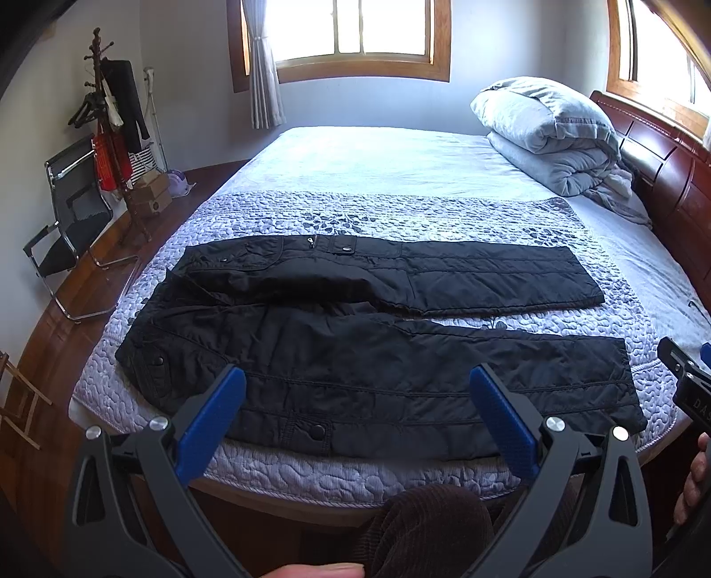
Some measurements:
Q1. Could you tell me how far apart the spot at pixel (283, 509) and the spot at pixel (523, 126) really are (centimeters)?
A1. 130.5 centimetres.

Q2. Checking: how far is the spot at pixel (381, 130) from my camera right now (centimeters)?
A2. 140.2 centimetres.

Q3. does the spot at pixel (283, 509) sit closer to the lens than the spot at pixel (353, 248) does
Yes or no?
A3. Yes.

